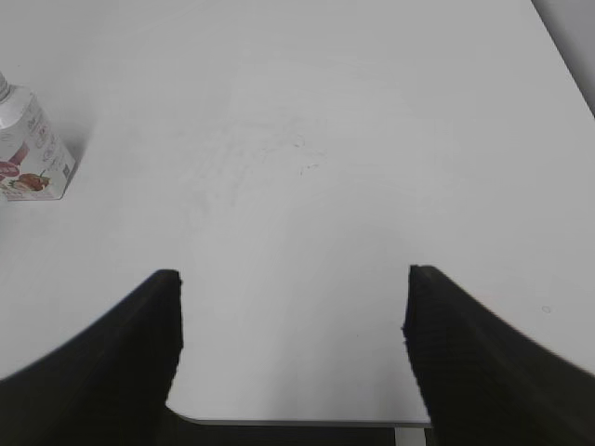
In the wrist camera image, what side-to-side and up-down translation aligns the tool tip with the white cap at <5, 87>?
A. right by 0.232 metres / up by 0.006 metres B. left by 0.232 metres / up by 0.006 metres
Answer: B. left by 0.232 metres / up by 0.006 metres
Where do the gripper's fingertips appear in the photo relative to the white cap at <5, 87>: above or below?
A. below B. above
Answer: A. below
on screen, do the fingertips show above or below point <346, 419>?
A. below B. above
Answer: B. above
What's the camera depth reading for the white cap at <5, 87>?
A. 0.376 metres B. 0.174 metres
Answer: A. 0.376 metres
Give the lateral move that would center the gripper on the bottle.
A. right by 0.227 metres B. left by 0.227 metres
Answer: B. left by 0.227 metres
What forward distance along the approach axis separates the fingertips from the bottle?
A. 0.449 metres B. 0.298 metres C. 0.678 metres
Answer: B. 0.298 metres
